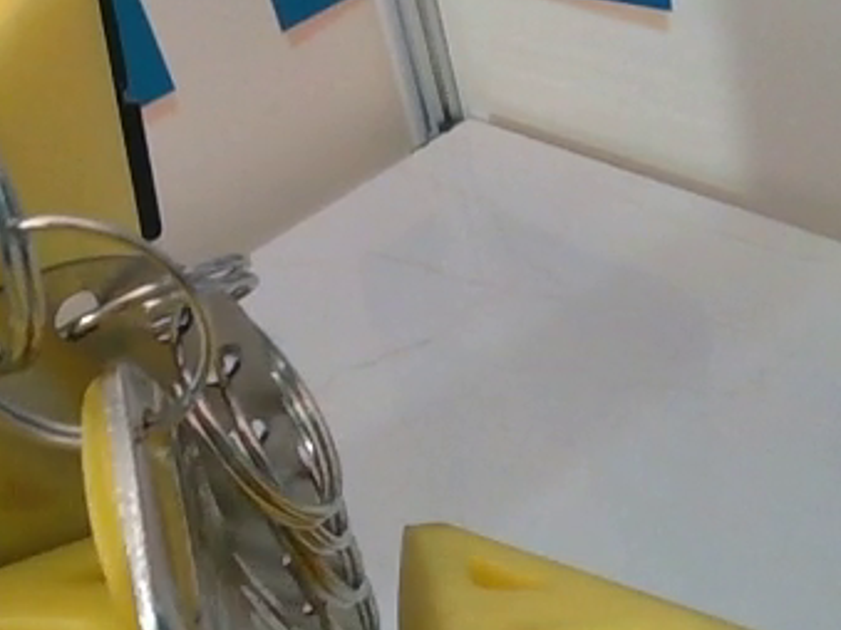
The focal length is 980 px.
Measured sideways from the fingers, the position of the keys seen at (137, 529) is 0.5 inches left.
